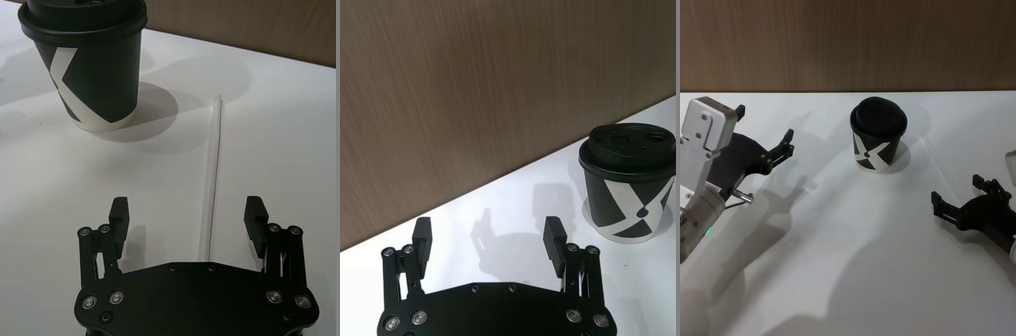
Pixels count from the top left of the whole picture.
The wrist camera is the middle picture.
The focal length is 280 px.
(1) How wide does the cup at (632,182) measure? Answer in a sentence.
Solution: My estimate is 0.085 meters.
